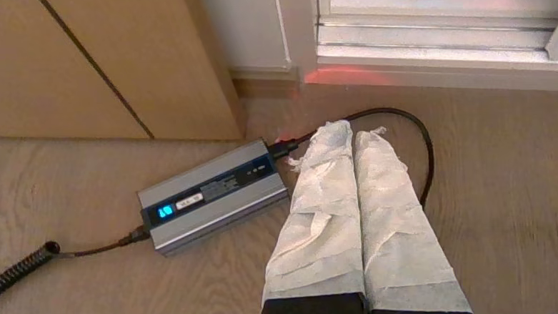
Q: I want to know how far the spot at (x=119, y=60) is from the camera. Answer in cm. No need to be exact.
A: 62 centimeters
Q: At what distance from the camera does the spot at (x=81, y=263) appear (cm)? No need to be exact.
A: 79 centimeters
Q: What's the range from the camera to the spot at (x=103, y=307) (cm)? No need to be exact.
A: 76 centimeters
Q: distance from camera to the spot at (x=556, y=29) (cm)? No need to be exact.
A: 72 centimeters
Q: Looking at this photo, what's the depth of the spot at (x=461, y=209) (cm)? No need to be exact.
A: 75 centimeters
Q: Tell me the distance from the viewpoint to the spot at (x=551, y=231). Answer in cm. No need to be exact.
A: 71 centimeters
